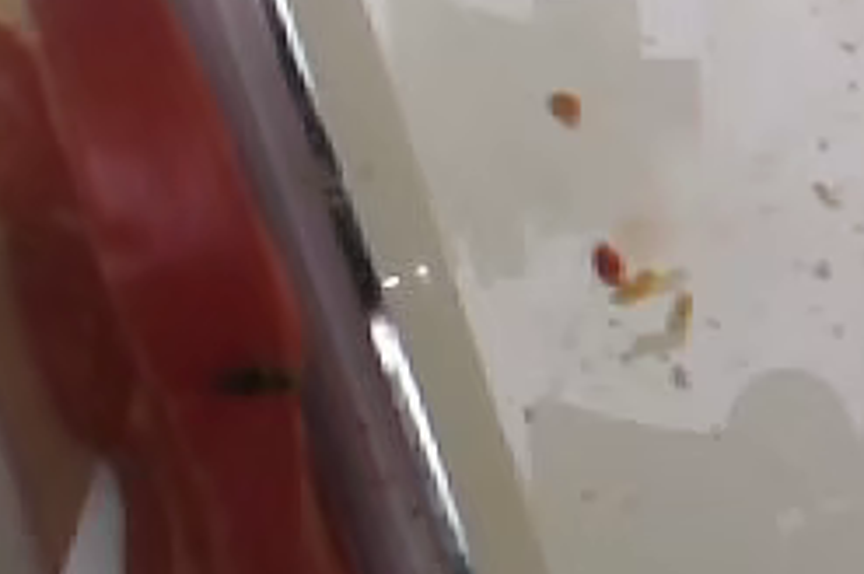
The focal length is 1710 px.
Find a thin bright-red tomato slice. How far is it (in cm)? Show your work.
Position in the image: (201, 295)
Opposite edges: (74, 187), (224, 128)
Apparent size = √((224 − 74)² + (187 − 128)²) = 161 px
Actual size ≈ 1.4 cm
Distance from the camera = focal length × actual size / apparent size = 1710 × 1.4 / 161 = 14.9 cm
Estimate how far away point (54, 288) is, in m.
0.169
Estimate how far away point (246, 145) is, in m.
0.198
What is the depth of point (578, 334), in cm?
21.3
